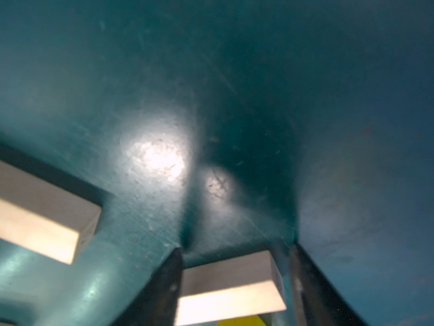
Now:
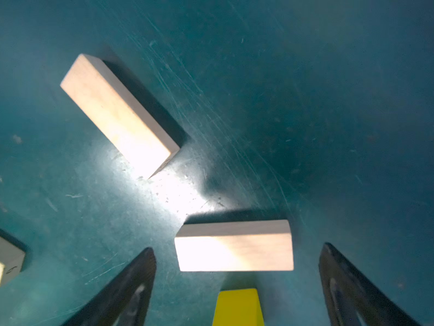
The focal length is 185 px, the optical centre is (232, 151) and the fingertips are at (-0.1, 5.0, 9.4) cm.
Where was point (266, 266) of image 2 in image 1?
[254, 311]
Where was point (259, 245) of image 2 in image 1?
[238, 296]
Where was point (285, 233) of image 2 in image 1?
[266, 281]
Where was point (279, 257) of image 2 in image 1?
[266, 302]
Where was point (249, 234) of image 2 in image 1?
[225, 288]
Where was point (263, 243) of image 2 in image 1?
[243, 294]
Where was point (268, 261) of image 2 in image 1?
[255, 307]
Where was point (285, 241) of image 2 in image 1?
[268, 288]
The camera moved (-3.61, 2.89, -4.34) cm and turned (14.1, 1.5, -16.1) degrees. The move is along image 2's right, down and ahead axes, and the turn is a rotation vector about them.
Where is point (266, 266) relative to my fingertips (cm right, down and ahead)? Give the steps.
Same point in image 1: (254, 311)
Lens distortion: small
With the camera's turn undone = (254, 311) rotated by (-14.1, -1.5, 16.1) degrees = (188, 413)
Parallax in y = 413 - 266 = 147 px
Pixels from centre = 413 - 151 = 262 px
Depth = (focal length · move down - pixels from centre · move ahead) / parallax = (185 · 2.89 - 262 · (-4.34)) / 147 = (534.65 - (-1137.08)) / 147 = 1671.73 / 147 = 11.4 cm
Right of the camera ≈ 2.1 cm
Down from the camera ≈ 6.6 cm
Offset = (right, down, depth) - fingertips = (2.1, 6.6, 11.4) - (-0.1, 5.0, 9.4) = (2.2, 1.6, 2.0) cm
Between the fingers? no
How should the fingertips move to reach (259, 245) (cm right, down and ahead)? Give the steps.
Same point in image 1: (238, 296)
Lens distortion: small
With the camera's turn undone = (238, 296) rotated by (-14.1, -1.5, 16.1) degrees = (175, 383)
Parallax in y = 383 - 245 = 138 px
Pixels from centre = 383 - 151 = 232 px
Depth = (focal length · move down - pixels from centre · move ahead) / parallax = (185 · 2.89 - 232 · (-4.34)) / 138 = (534.65 - (-1006.88)) / 138 = 1541.53 / 138 = 11.2 cm
Right of the camera ≈ 1.6 cm
Down from the camera ≈ 5.4 cm
Offset = (right, down, depth) - fingertips = (1.6, 5.4, 11.2) - (-0.1, 5.0, 9.4) = (1.7, 0.4, 1.8) cm
Between the fingers? maybe
